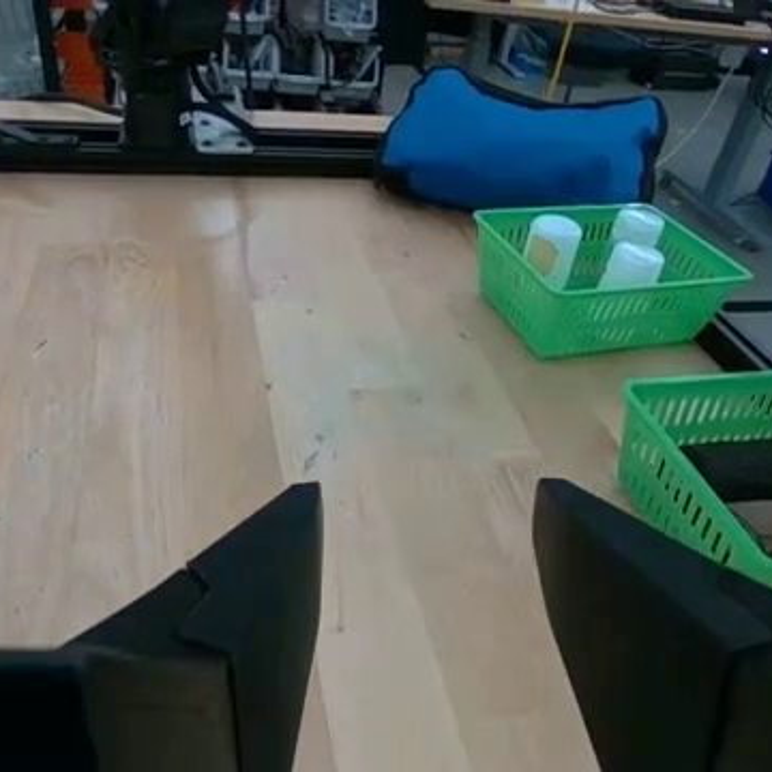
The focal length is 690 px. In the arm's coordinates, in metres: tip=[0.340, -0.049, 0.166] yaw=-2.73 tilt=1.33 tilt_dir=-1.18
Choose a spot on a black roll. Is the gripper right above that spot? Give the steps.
Black roll: at (753, 464)
Spot straight below the gripper: below the image
Offset right in the image: about 0.192 m
Offset up in the image: about 0.177 m
Image right, in the arm's axes = (cos(yaw), sin(yaw)) = (cos(-2.73), sin(-2.73)) = (-0.916, -0.400)
Image up, in the arm's axes = (-sin(yaw), cos(yaw)) = (0.400, -0.916)
Move = offset right * image right + offset up * image up = 0.192 * (-0.916, -0.400) + 0.177 * (0.400, -0.916) = (-0.105, -0.239) m
Target = tip + move = (0.340, -0.049) + (-0.105, -0.239) = (0.235, -0.288) m
Length of the move = sqrt((-0.105)^2 + (-0.239)^2) = 0.261 m
Lined up (within 0.02 m)? 0.261 >= 0.02, so no
